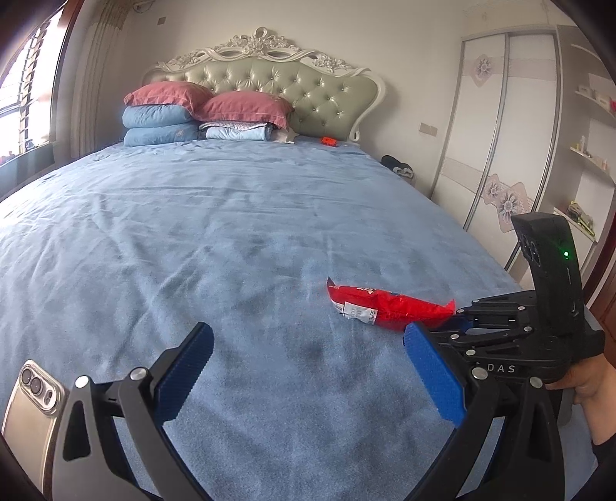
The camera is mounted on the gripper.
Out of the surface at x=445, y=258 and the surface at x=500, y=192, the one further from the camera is the surface at x=500, y=192.
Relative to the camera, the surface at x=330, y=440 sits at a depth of 4.7in.
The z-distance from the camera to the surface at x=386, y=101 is 64.8in.
